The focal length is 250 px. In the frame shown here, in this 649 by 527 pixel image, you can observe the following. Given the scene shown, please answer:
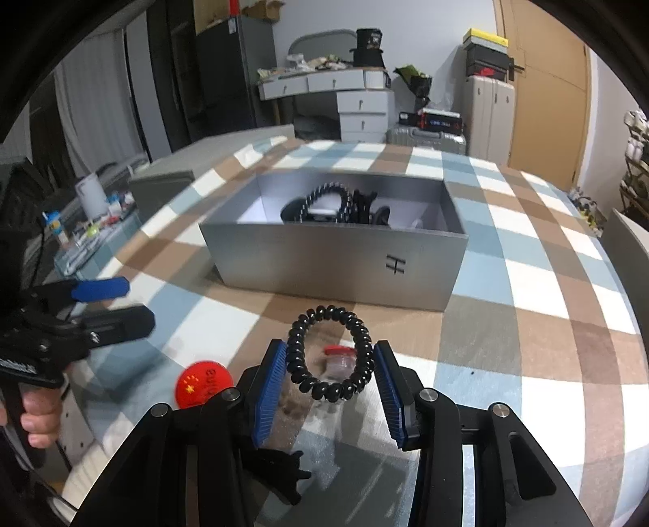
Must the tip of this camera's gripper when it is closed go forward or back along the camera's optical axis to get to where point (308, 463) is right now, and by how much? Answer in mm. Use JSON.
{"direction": "back", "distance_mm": 25}

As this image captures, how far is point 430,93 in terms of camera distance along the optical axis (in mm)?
1437

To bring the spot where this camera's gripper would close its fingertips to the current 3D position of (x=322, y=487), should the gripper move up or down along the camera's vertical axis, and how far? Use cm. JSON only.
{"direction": "down", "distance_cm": 6.7}

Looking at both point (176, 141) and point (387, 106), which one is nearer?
point (387, 106)

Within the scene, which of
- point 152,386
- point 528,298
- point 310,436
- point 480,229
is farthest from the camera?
point 480,229

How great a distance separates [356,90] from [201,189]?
1.479m

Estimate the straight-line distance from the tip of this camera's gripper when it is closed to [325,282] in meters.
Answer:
0.058

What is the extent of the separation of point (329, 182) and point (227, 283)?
0.424 feet

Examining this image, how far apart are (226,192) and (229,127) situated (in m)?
1.919

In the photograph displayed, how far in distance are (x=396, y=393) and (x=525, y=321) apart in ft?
0.486

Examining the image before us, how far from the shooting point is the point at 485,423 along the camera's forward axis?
6.2 cm

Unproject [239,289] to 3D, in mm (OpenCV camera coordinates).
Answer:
(-78, 7, 204)

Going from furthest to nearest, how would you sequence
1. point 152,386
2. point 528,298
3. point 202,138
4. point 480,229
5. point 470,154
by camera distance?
1. point 202,138
2. point 470,154
3. point 480,229
4. point 528,298
5. point 152,386

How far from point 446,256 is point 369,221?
74 mm

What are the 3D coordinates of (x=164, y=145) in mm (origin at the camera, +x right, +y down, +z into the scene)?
(-1902, -1558, 2080)

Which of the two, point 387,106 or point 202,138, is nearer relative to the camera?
point 387,106

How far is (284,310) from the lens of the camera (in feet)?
0.601

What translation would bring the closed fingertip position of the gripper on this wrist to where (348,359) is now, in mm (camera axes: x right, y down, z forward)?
(8, 5, 1)

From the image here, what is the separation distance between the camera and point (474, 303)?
171mm

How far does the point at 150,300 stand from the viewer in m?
0.203

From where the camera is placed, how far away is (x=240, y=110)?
1570 millimetres

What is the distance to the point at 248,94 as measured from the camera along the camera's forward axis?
145.1 centimetres

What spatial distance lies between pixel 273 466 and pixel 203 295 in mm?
156

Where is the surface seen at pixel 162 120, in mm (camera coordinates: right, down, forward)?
(-1842, -1770, 1840)

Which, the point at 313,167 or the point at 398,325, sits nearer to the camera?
the point at 398,325

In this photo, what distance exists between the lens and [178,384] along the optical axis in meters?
0.131

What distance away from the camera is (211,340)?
167mm
